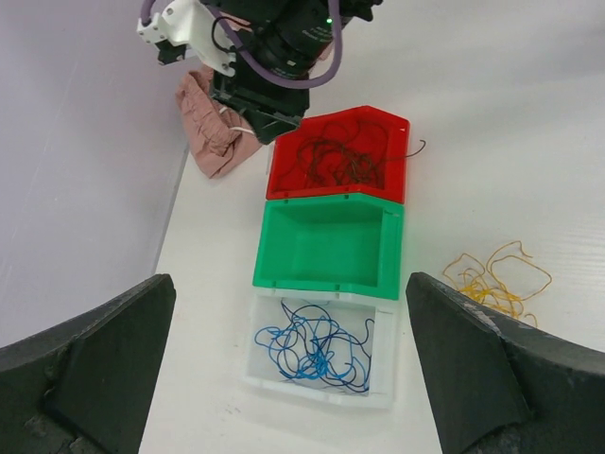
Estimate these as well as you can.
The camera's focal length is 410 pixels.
the surface at (49,35) / the surface at (161,36) distance (inches) ... 15.8
the surface at (518,154) / the surface at (260,182) distance (inches) ... 15.1
range to the surface at (49,35) (inches) ... 24.0
